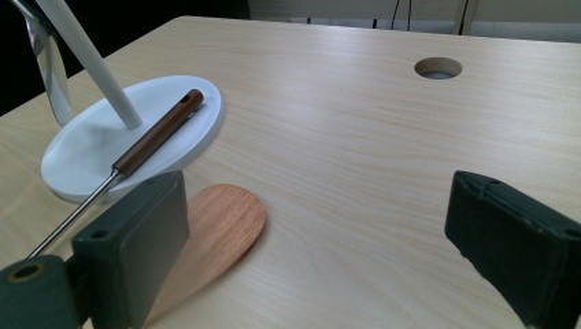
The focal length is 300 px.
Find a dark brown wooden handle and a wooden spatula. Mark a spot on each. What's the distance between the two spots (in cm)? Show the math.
Dark brown wooden handle: pixel (187, 107), depth ≈ 32.6 cm
Wooden spatula: pixel (226, 213), depth ≈ 23.5 cm
Difference in the image plane ≈ 11.9 cm
Depth difference = 32.6 - 23.5 = 9.1 cm
Total distance = √(difference in the image plane² + depth difference²) = √(11.9² + 9.1²) = 15.0 cm
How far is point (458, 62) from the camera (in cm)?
33.6
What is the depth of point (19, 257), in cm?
25.3
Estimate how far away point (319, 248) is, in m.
0.209
